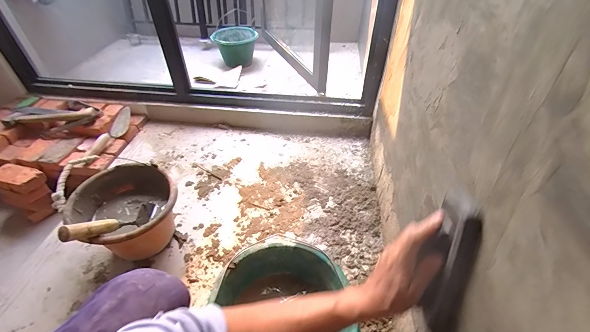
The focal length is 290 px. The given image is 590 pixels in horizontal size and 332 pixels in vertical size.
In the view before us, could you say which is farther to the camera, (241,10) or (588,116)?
(241,10)

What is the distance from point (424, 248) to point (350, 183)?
59.5 cm

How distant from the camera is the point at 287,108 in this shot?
46.21 inches

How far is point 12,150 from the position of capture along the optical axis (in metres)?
0.983

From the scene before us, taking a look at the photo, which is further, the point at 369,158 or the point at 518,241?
the point at 369,158

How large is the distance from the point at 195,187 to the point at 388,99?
67.6cm

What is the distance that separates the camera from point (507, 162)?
0.963 ft

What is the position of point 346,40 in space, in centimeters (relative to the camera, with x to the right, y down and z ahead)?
(37.8, -91.2, 210.7)

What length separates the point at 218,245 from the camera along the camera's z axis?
79.9cm

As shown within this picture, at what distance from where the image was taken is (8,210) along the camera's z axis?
0.985 meters

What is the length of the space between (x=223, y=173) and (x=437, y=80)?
0.729 metres

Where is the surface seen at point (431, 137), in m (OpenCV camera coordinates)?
(0.242, -0.051, 0.512)

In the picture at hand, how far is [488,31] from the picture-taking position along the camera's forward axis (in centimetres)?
34.7

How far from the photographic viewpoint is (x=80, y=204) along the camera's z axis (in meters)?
0.700

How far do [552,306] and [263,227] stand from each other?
2.271ft

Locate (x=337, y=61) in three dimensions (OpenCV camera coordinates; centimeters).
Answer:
(26.0, -64.2, 178.1)

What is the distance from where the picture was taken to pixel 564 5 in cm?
23.8

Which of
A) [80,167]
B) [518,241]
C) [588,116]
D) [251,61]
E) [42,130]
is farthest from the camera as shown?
[251,61]

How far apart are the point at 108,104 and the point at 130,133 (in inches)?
6.23

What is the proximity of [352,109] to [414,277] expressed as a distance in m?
0.835

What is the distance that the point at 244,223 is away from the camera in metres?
0.858

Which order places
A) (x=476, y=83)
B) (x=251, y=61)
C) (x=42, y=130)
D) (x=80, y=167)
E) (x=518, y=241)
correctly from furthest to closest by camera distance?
(x=251, y=61) > (x=42, y=130) > (x=80, y=167) > (x=476, y=83) > (x=518, y=241)

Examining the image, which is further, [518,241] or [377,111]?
[377,111]
